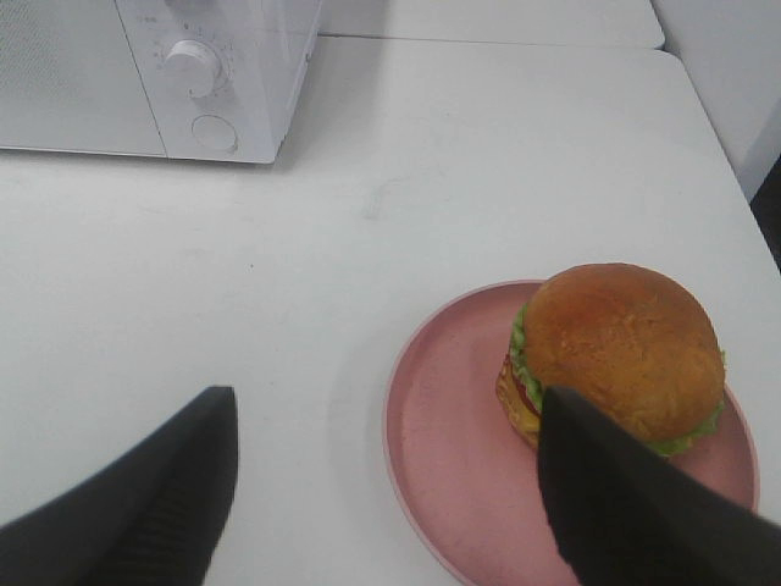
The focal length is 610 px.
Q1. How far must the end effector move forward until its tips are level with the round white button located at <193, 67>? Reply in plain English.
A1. The gripper's remaining advance to be level with the round white button located at <193, 67> is 358 mm.

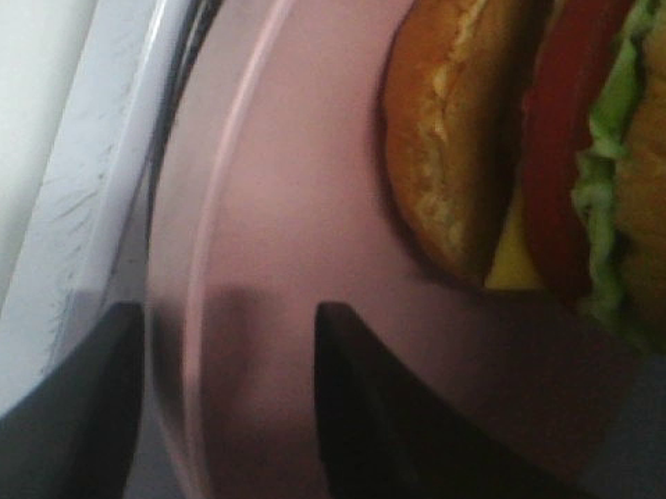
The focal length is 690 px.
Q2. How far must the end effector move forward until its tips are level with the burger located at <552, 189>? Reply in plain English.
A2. The gripper's remaining advance to be level with the burger located at <552, 189> is 22 mm.

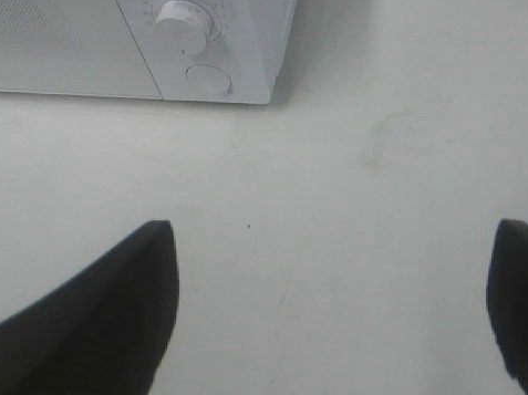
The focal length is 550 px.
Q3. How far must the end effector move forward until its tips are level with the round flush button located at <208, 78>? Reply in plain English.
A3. The gripper's remaining advance to be level with the round flush button located at <208, 78> is 319 mm.

